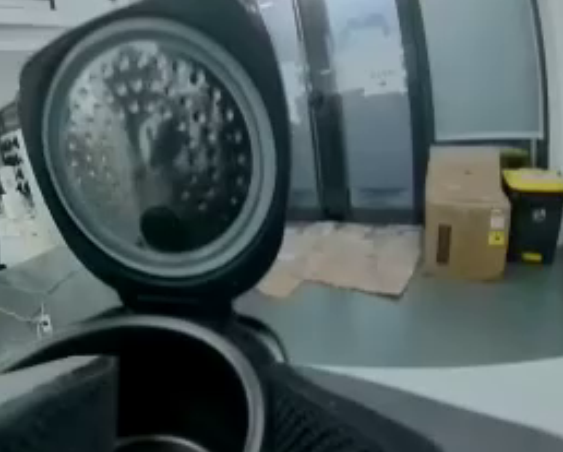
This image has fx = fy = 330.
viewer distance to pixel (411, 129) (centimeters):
264.2
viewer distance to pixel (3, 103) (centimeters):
448.0
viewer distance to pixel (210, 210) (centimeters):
27.8
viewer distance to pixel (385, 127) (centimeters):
271.3
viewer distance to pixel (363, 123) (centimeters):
275.9
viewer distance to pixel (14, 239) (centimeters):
420.2
